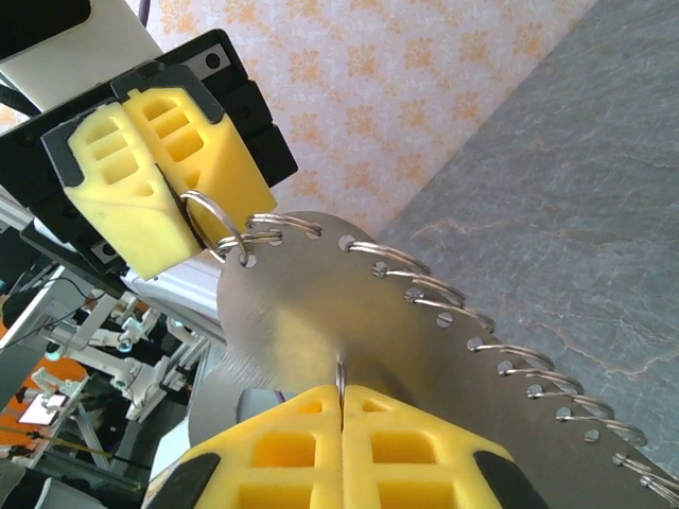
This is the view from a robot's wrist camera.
farther object (pixel x=626, y=30 | pixel x=208, y=173): pixel x=626, y=30
true distance pixel x=476, y=127 to pixel x=208, y=173: 713 millimeters
pixel x=476, y=127 observed depth: 738 millimeters
viewer distance to pixel x=283, y=248: 116 millimeters
real distance pixel x=518, y=313 to pixel x=626, y=30: 430 millimeters
distance between pixel x=283, y=248 and pixel x=149, y=93: 72 millimeters
